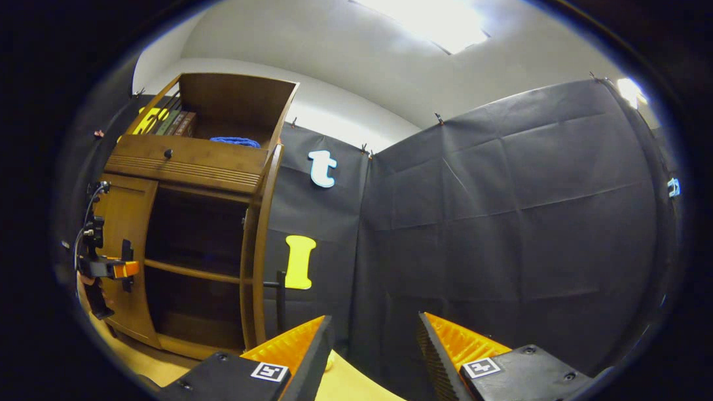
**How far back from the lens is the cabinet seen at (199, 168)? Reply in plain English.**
From the lens, the cabinet seen at (199, 168) is about 414 mm away.

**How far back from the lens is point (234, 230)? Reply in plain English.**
From the lens, point (234, 230) is about 707 mm away.

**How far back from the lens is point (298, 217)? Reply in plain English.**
From the lens, point (298, 217) is about 1120 mm away.

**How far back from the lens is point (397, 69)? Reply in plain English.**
From the lens, point (397, 69) is about 2131 mm away.

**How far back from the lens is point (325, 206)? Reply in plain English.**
From the lens, point (325, 206) is about 1220 mm away.

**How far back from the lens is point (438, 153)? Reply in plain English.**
From the lens, point (438, 153) is about 945 mm away.

